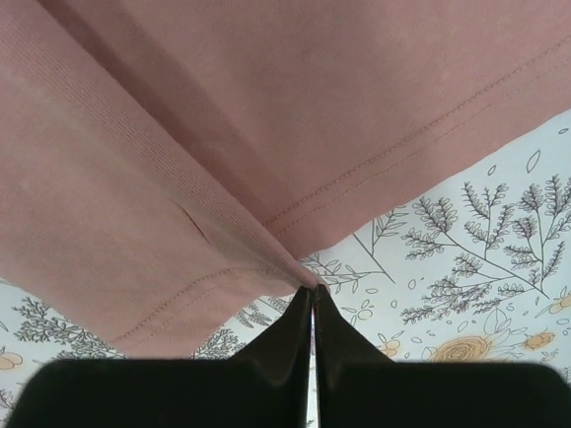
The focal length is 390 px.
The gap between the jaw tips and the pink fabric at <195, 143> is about 6.8 centimetres.
